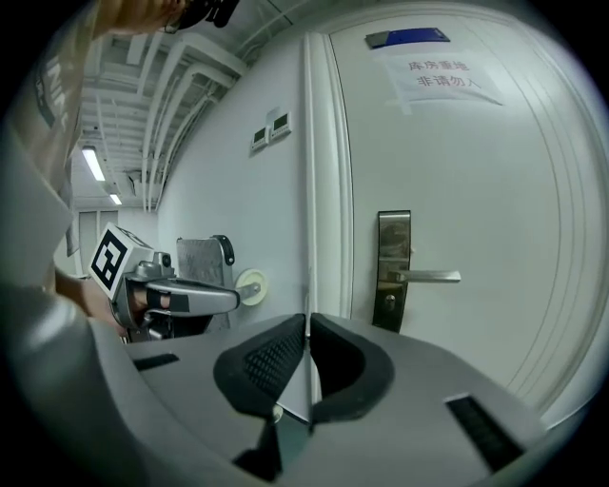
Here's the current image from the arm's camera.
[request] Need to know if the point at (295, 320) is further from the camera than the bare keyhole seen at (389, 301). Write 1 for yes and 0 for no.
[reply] 0
